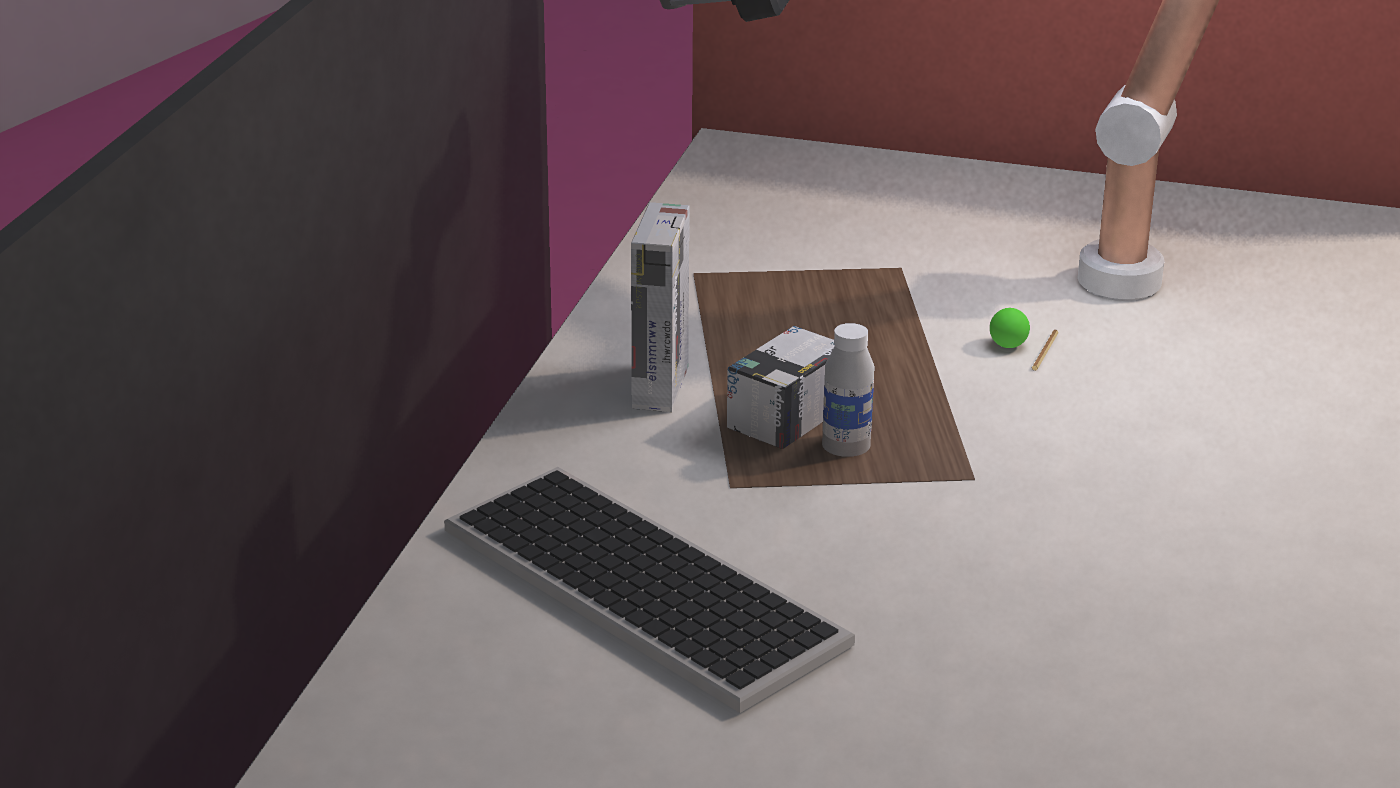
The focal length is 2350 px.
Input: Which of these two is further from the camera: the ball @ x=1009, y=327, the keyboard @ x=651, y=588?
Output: the ball
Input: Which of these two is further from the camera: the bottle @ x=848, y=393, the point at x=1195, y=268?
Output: the point at x=1195, y=268
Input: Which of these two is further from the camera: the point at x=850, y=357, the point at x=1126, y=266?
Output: the point at x=1126, y=266
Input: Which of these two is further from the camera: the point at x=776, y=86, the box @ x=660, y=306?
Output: the point at x=776, y=86
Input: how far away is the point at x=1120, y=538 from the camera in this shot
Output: about 7ft
